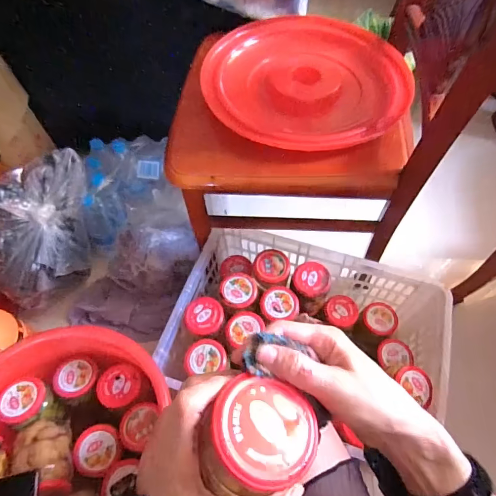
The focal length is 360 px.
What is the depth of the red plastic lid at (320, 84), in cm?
67.1
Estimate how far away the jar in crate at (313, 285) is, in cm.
72.6
